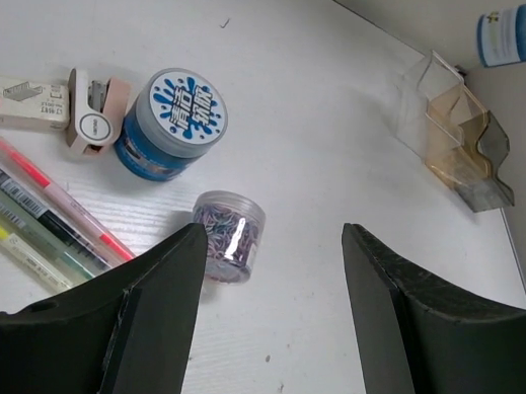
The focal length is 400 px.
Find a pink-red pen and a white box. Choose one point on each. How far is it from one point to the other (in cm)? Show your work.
Pink-red pen: pixel (106, 242), depth: about 27.7 cm
White box: pixel (7, 101), depth: about 25.7 cm
Gap across the image: about 11.1 cm
Depth gap = 27.7 - 25.7 = 2.0 cm
Distance = sqrt(gap across the image^2 + depth gap^2) = sqrt(11.1^2 + 2.0^2) = 11.3 cm
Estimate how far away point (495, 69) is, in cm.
85.4
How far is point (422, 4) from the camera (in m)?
0.668
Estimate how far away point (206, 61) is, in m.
0.399
